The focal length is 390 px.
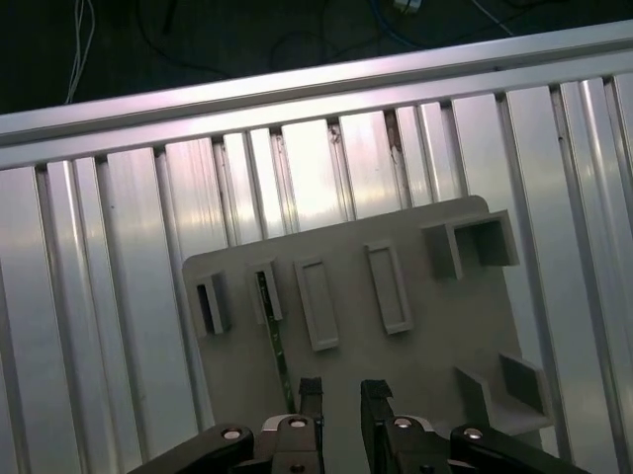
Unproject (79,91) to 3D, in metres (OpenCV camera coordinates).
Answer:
(-0.662, -0.427, 1.091)

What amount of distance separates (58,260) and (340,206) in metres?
0.193

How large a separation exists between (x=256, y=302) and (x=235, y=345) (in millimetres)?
33

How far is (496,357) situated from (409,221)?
107 millimetres

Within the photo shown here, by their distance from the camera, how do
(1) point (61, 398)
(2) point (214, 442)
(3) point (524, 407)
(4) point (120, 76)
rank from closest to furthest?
(2) point (214, 442), (3) point (524, 407), (1) point (61, 398), (4) point (120, 76)

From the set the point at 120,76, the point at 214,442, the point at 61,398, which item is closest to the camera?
the point at 214,442

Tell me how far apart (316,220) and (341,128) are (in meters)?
0.066

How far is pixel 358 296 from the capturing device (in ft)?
0.835

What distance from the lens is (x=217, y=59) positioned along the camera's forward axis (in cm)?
110.0

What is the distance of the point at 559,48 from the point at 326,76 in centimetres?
16.5

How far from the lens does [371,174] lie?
0.879 ft

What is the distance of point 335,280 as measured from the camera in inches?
9.98

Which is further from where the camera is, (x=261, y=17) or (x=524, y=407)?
(x=261, y=17)

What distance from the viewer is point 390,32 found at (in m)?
1.121

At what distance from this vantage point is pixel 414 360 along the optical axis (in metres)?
0.255

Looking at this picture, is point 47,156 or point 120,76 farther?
point 120,76

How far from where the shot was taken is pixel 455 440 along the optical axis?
108 mm

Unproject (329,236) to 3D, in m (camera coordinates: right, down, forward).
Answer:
(0.010, -0.004, 0.255)

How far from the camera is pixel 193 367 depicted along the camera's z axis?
0.854ft

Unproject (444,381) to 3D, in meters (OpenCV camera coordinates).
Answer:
(0.085, 0.091, 0.255)

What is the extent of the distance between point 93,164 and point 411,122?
219 millimetres

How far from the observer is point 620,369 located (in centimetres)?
26.8

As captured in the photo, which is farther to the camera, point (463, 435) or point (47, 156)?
point (47, 156)
